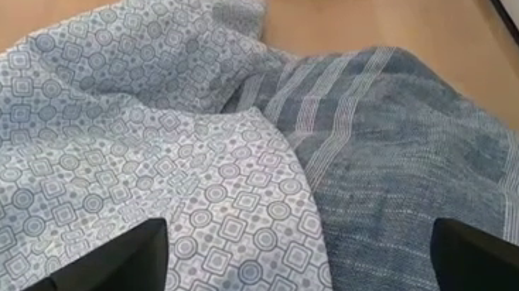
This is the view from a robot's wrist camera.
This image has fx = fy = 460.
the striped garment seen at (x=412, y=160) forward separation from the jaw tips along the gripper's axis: 5.5 cm
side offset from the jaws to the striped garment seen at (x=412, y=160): right: 4.2 cm
